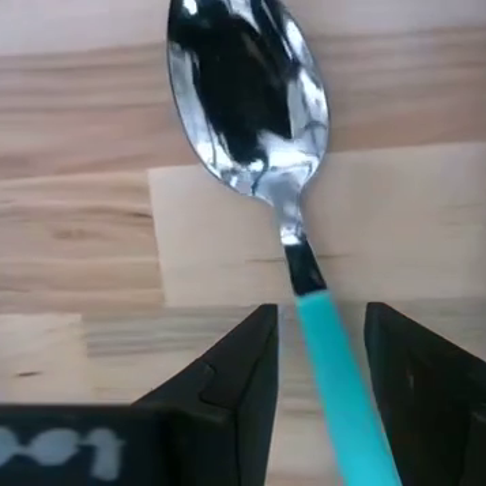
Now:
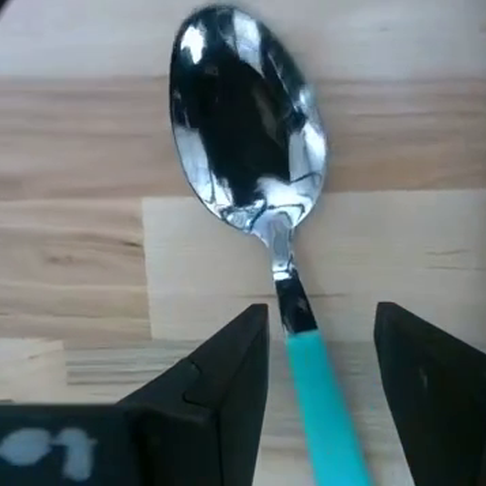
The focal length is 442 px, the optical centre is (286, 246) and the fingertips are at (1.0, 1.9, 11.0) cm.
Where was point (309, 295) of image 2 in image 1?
[319, 257]
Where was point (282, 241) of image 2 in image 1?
[289, 204]
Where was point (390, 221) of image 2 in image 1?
[396, 179]
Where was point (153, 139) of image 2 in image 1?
[155, 109]
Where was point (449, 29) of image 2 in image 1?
out of view
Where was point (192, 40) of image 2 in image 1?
[188, 0]
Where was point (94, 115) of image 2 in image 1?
[96, 87]
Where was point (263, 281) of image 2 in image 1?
[271, 244]
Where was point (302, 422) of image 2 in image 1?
[317, 386]
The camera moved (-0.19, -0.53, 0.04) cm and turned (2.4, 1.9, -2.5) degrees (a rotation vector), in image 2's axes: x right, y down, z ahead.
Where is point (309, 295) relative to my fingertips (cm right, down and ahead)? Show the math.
In image 1: (319, 257)
Lens distortion: small
Corrected for the turn = (319, 257) rotated by (-2.4, -1.9, 2.5) degrees = (303, 277)
Shift in y = 277 − 295 = -18 px
Pixels from centre = 277 − 246 = 31 px
Depth = (focal length × move down − pixels from centre × move ahead) ÷ shift = (442 × (-0.53) − 31 × 0.04) ÷ (-18) = (-234.26 − 1.24) ÷ (-18) = -235.5 ÷ (-18) = 13.1 cm
Right of the camera = (x − centre x) × depth ÷ focal length = (309 − 286) × 13.1 ÷ 442 = 0.7 cm
Down from the camera = (y − centre y) × depth ÷ focal length = (295 − 246) × 13.1 ÷ 442 = 1.5 cm
From the fingertips = (right, down, depth) − fingertips = (0.7, 1.5, 13.1) − (1.0, 1.9, 11.0) = (-0.3, -0.4, 2.1) cm
Between the fingers? no
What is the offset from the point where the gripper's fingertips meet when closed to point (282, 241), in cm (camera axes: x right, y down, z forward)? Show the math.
In image 1: (289, 204)
Lens distortion: small
Corrected for the turn = (289, 204) rotated by (-2.4, -1.9, 2.5) degrees = (276, 222)
Shift in y = 222 − 241 = -19 px
Pixels from centre = 222 − 246 = -24 px
Depth = (focal length × move down − pixels from centre × move ahead) ÷ shift = (442 × (-0.53) − (-24) × 0.04) ÷ (-19) = (-234.26 − (-0.96)) ÷ (-19) = -233.3 ÷ (-19) = 12.3 cm
Right of the camera = (x − centre x) × depth ÷ focal length = (282 − 286) × 12.3 ÷ 442 = -0.1 cm
Down from the camera = (y − centre y) × depth ÷ focal length = (241 − 246) × 12.3 ÷ 442 = -0.1 cm
From the fingertips = (right, down, depth) − fingertips = (-0.1, -0.1, 12.3) − (1.0, 1.9, 11.0) = (-1.1, -2.0, 1.3) cm
Between the fingers? no
